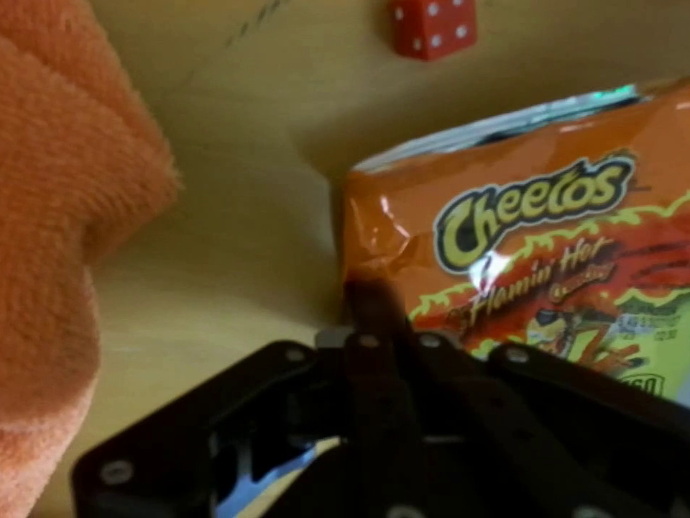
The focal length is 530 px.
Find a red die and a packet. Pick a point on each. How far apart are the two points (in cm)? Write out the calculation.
Red die: pixel (434, 22), depth ≈ 13.0 cm
Packet: pixel (536, 220), depth ≈ 15.2 cm
Difference across the image ≈ 5.9 cm
Depth difference = 15.2 − 13.0 = 2.2 cm
Total distance = √(difference across the image² + depth difference²) = √(5.9² + 2.2²) = 6.3 cm
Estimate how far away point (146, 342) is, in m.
0.155
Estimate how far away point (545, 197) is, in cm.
14.9
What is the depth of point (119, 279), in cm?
14.5
